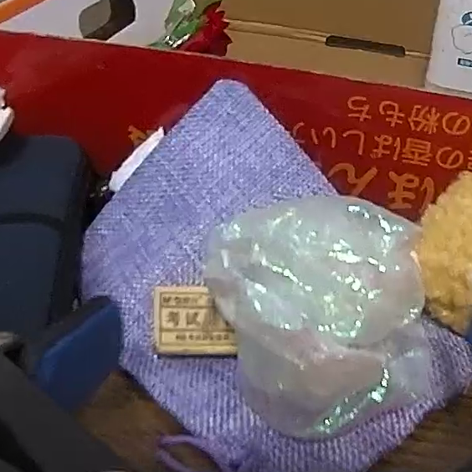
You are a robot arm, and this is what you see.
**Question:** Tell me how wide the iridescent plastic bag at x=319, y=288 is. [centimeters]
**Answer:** 5.0 centimeters.

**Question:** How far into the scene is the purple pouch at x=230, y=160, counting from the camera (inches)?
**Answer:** 8.8 inches.

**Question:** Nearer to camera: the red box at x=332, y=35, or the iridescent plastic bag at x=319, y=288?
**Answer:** The iridescent plastic bag.

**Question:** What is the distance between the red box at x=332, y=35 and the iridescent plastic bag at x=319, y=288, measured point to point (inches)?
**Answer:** 13.2 inches.

